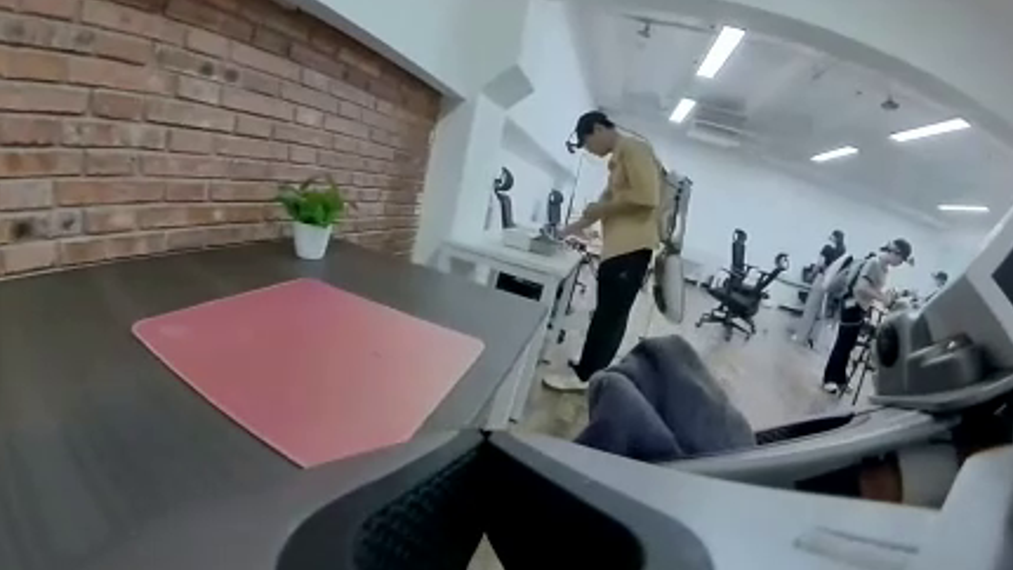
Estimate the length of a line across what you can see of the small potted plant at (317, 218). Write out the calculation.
True span ≈ 18.5 cm
Endpoints: (305, 182), (327, 247)
Span in the image = √((327 - 305)² + (247 - 182)²) = 69 px
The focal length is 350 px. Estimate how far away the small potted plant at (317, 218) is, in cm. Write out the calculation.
Depth = focal length · true span / span in the image = 350 · 18.5 / 69 = 93.8 cm
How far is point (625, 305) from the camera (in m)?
1.683
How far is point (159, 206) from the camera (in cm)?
64.4
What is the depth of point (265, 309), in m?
0.572
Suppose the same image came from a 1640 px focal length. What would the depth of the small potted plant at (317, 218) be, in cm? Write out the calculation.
Depth = focal length · true span / span in the image = 1640 · 18.5 / 69 = 439.7 cm
